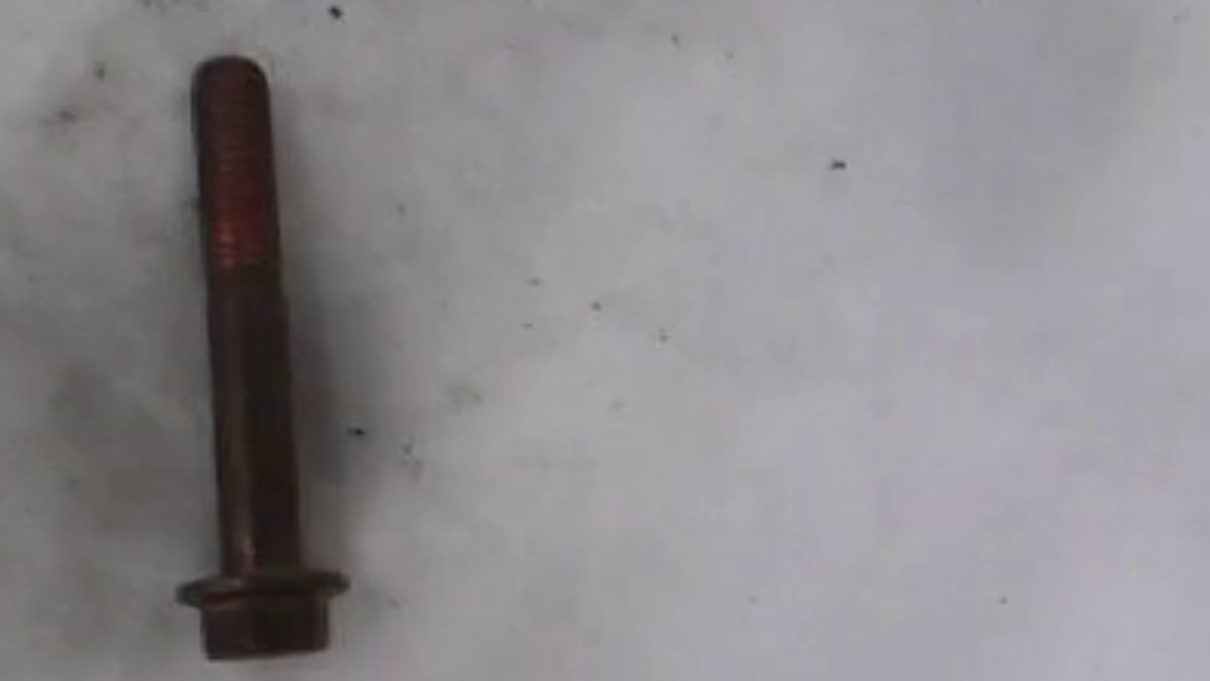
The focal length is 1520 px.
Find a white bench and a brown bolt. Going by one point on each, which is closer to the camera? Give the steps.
White bench: pixel (1039, 355), depth: about 20.8 cm
Brown bolt: pixel (254, 355), depth: about 18.2 cm
Compare the depths: 18.2 < 20.8
Answer: brown bolt
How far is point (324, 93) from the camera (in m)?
0.19
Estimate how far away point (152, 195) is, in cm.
19.0
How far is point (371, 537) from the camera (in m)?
0.19
